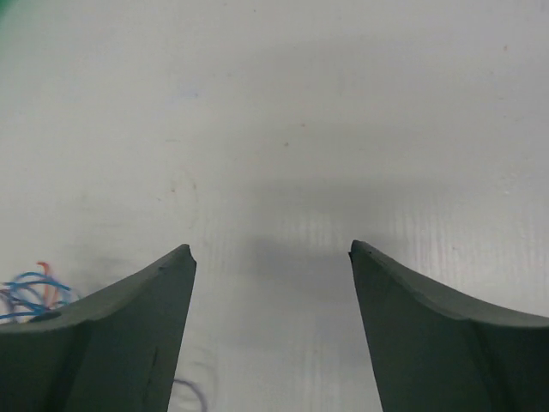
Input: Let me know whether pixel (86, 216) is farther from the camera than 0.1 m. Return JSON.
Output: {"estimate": true}
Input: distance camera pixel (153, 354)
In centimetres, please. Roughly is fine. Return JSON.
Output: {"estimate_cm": 10}
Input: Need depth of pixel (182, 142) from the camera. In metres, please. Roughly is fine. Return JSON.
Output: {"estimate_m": 0.24}
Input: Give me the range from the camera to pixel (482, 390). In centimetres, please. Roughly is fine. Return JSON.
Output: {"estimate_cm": 6}
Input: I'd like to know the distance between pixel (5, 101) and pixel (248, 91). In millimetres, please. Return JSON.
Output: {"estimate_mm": 220}
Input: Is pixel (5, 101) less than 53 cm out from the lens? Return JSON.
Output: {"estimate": true}
